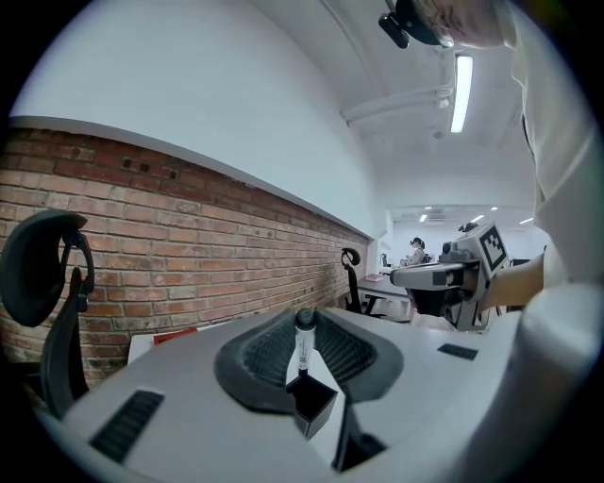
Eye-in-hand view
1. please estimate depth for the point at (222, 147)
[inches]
17.4
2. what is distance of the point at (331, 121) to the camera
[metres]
1.151
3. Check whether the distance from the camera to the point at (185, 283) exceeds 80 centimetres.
No
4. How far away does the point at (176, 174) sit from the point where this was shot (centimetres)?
42.4
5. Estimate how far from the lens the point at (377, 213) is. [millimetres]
2653
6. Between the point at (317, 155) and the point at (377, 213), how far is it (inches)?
86.7
